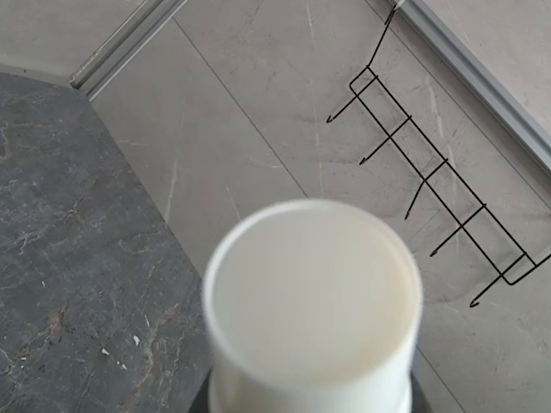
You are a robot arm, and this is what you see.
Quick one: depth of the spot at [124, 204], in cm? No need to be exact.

70 cm

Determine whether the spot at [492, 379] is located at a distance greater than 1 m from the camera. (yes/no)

no

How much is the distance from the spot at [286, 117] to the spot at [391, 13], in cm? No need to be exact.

22 cm

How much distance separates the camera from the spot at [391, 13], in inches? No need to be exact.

26 in

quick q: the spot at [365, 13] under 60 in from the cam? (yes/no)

yes

